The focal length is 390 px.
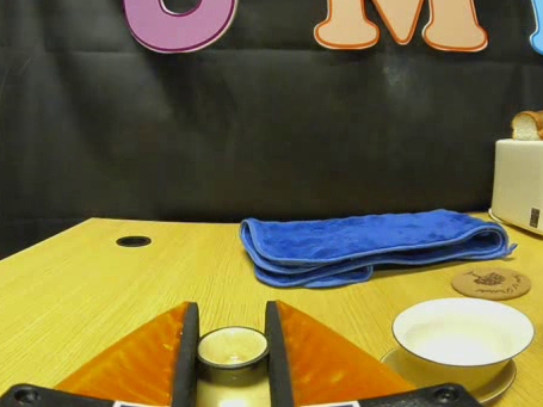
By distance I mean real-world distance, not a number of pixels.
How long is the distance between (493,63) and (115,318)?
734mm

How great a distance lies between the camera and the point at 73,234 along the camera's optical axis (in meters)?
0.56

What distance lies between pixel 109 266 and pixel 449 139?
1.941ft

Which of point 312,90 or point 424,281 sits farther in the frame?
point 312,90

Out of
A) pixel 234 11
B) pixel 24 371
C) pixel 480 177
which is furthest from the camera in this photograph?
pixel 480 177

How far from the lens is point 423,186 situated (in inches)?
25.78

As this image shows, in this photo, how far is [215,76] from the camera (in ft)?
2.02

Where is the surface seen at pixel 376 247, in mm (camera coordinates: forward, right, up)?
(417, 118, -59)

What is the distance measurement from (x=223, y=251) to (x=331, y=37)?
16.85 inches

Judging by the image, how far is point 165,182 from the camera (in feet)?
2.20

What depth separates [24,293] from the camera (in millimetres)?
326

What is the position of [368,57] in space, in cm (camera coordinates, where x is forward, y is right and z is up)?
(59.4, 17.2, 27.5)

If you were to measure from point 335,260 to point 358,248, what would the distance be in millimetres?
34

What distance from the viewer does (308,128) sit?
0.63 m

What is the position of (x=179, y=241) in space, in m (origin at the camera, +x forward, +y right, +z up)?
(0.570, -0.138, -0.069)

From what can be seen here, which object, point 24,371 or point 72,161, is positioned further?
point 72,161

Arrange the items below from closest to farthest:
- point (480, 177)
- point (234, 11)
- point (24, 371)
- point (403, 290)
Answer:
1. point (24, 371)
2. point (403, 290)
3. point (234, 11)
4. point (480, 177)

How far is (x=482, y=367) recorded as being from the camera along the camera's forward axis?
15.8 centimetres

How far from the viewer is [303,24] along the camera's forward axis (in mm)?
576

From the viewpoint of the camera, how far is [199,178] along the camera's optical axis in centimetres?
66.6

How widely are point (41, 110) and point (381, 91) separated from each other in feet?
1.99

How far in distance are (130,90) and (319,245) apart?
444 mm

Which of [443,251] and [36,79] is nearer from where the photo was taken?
[443,251]
